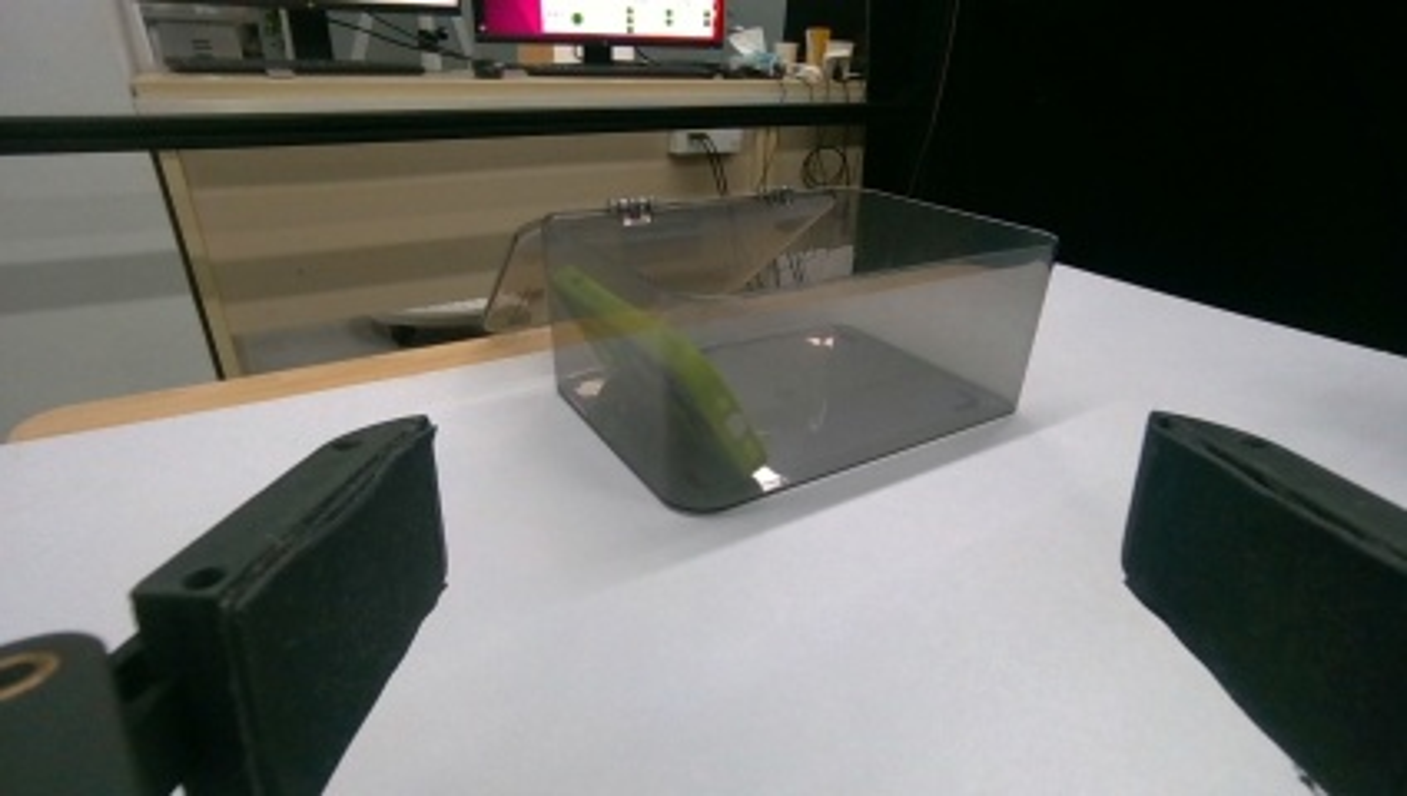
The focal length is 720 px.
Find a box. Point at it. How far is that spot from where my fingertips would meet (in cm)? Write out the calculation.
Where the fingertips would meet: at (766, 444), depth ≈ 11.4 cm
Box: at (794, 326), depth ≈ 28.9 cm
Forward = object depth − fingertip depth = 28.9 − 11.4 = 17.5 cm
Right of the fingertips ≈ 2.6 cm
Down from the fingertips ≈ -3.6 cm
Distance = √(forward² + right² + down²) = √(17.5² + 2.6² + (-3.6)²) = 18.1 cm
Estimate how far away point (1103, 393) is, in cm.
43.4
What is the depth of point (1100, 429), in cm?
39.3
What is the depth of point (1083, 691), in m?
0.229
